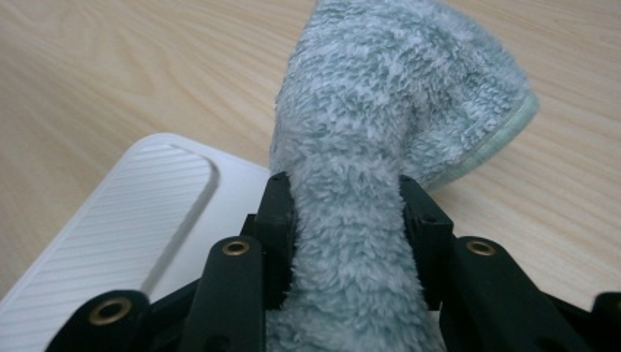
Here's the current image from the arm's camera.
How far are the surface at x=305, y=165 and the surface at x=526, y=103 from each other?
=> The direct distance between the surface at x=305, y=165 and the surface at x=526, y=103 works out to 0.066m.
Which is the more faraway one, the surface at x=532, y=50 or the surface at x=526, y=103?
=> From the camera's viewpoint, the farther of the surface at x=532, y=50 and the surface at x=526, y=103 is the surface at x=532, y=50.
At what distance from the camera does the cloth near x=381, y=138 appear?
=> From where the picture was taken, the cloth near x=381, y=138 is about 0.082m away.
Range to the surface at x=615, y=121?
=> The surface at x=615, y=121 appears at a camera distance of 0.151m.
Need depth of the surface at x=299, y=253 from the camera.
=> Along the camera's viewing axis, the surface at x=299, y=253 is 0.071m out.
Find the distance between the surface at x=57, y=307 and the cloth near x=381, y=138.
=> The segment joining the surface at x=57, y=307 and the cloth near x=381, y=138 has a length of 0.124m.
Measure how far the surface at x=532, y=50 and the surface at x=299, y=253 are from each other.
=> Measured in 3D, the distance from the surface at x=532, y=50 to the surface at x=299, y=253 is 0.190m.
